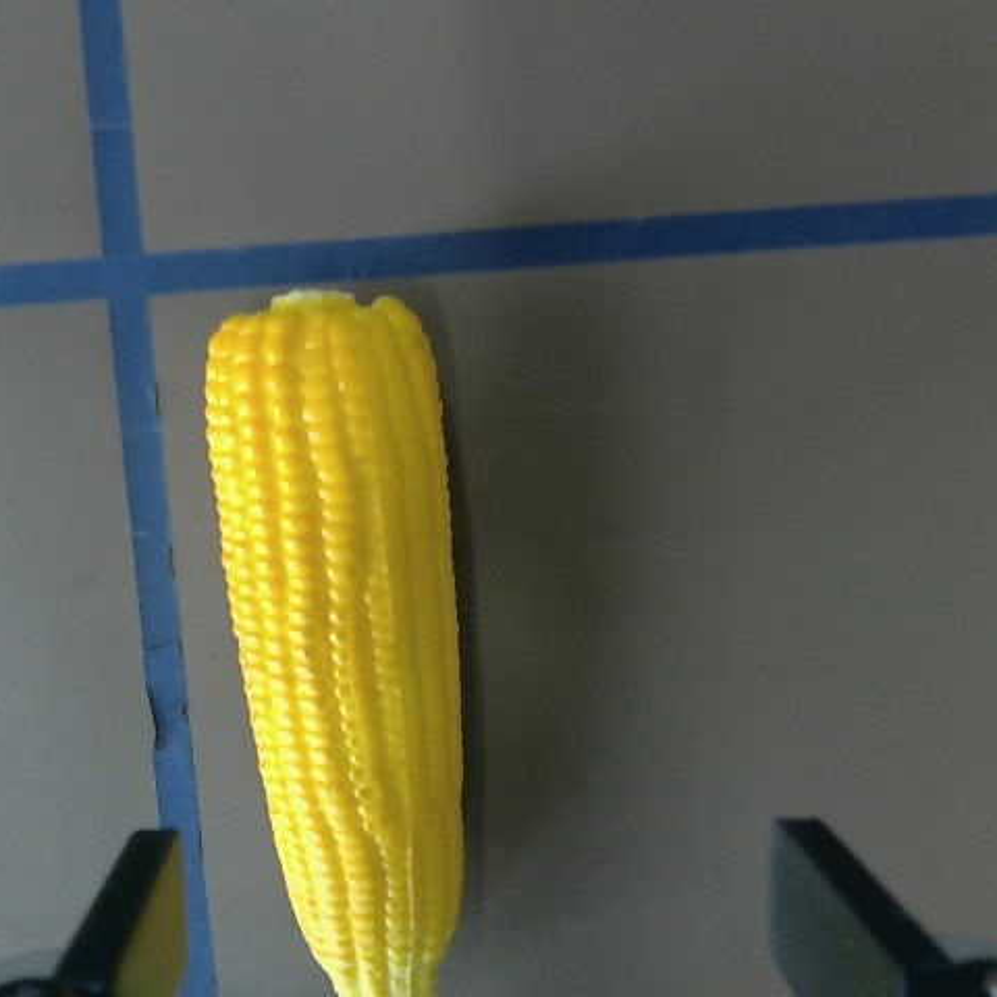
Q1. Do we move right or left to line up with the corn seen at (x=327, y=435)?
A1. Left.

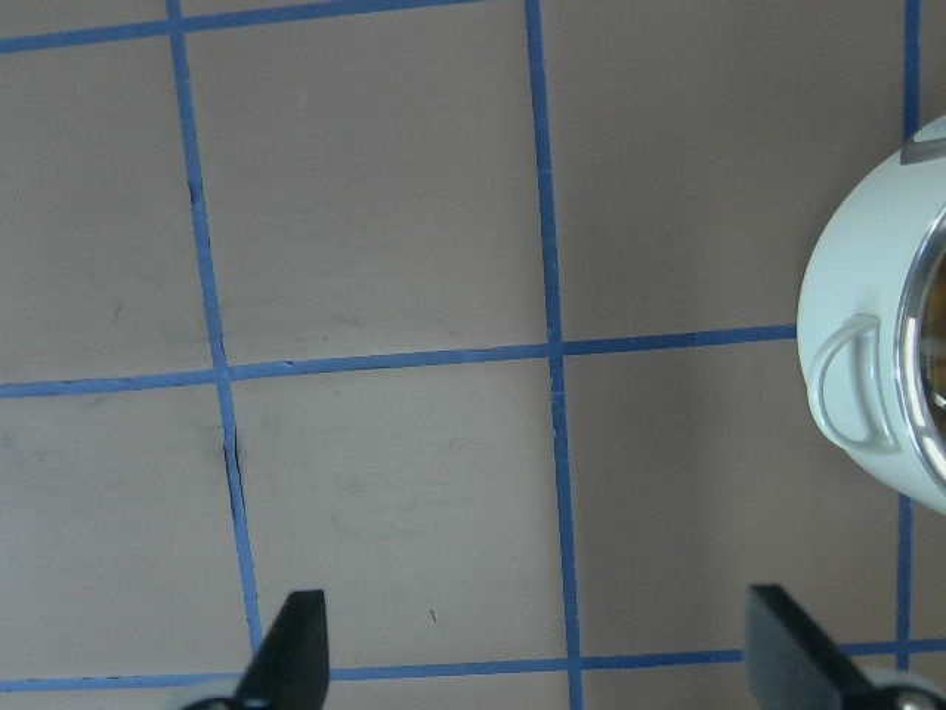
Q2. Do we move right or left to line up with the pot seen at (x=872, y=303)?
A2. Right.

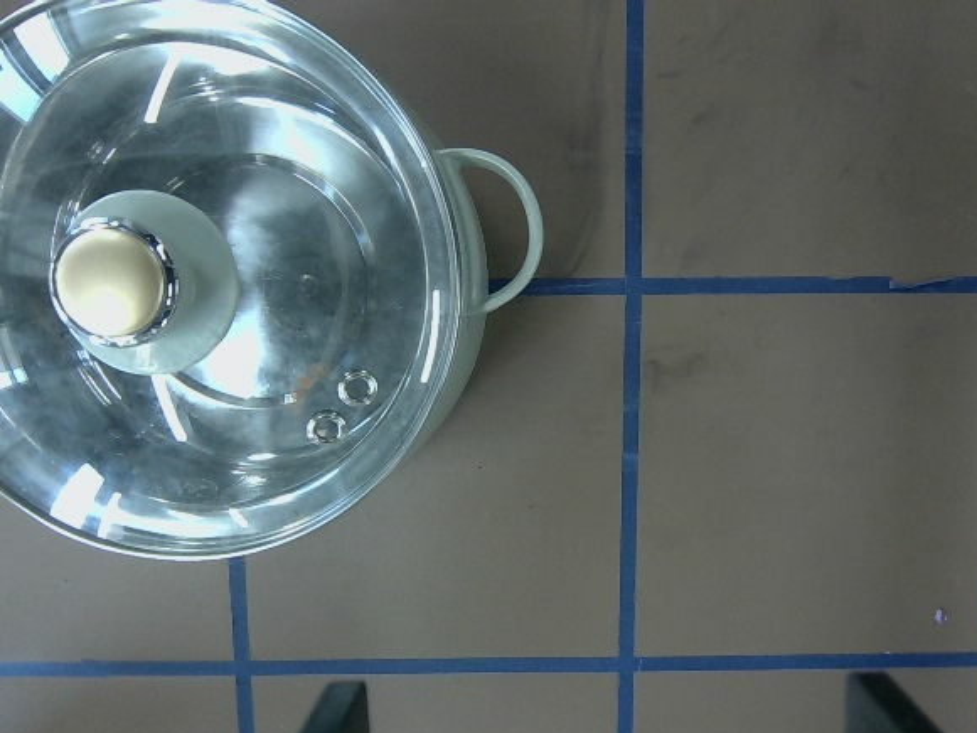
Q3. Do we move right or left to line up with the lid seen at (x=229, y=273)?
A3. Left.

